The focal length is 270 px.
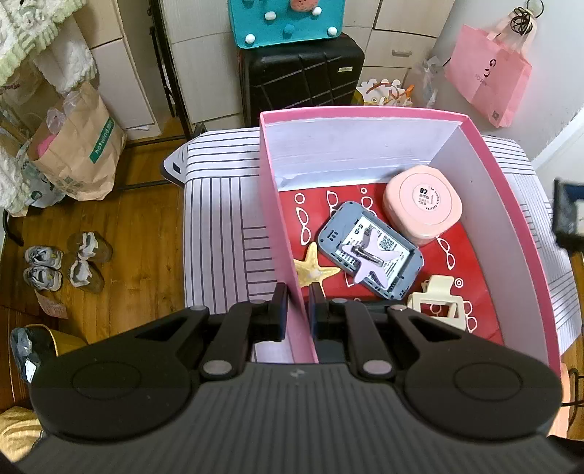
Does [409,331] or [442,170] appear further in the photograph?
[442,170]

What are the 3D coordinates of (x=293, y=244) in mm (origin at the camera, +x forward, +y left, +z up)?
(248, 2, -17)

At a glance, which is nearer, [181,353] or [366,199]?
[181,353]

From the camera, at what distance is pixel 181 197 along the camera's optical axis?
3.318 feet

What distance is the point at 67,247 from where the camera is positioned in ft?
2.755

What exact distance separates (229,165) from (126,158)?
1076 mm

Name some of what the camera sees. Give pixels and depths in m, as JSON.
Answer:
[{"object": "lilac star clip", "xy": [372, 259], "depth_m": 0.232}, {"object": "yellow starfish", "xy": [313, 269], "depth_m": 0.233}, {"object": "pink box", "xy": [511, 204], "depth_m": 0.188}, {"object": "striped cloth", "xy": [218, 204], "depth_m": 0.271}, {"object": "round pink case", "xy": [423, 204], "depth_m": 0.245}]

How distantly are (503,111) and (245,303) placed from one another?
0.948 meters

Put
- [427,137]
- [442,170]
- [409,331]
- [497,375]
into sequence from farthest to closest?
[442,170], [427,137], [409,331], [497,375]

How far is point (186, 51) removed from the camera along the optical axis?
0.697 metres

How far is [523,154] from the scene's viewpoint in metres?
0.392

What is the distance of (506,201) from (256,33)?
67.1 centimetres

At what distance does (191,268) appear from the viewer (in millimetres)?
243

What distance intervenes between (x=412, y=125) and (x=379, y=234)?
10.9 cm

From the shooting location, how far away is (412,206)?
0.807ft

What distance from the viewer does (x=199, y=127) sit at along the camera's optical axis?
1.029m

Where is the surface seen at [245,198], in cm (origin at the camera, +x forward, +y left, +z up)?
(27.6, 5.1, 2.7)

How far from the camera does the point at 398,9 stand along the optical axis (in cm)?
71.6
